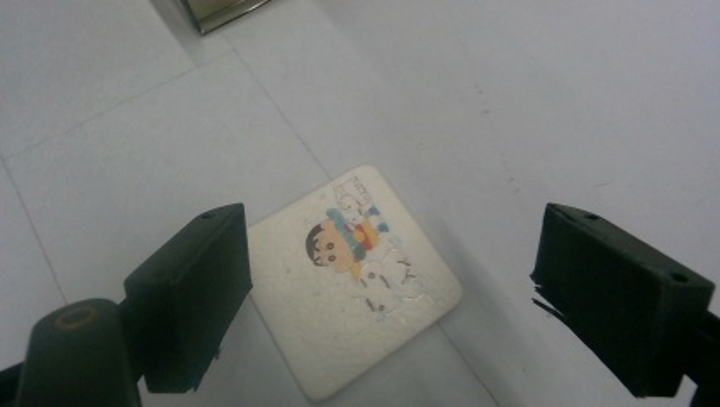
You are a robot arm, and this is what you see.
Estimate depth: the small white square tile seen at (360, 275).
Estimated at 12 cm.

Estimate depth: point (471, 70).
Estimated at 16 cm.

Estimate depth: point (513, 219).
Estimated at 14 cm.

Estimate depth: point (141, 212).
Estimated at 13 cm.

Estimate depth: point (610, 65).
Estimated at 16 cm.

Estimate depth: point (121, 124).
Estimated at 14 cm.

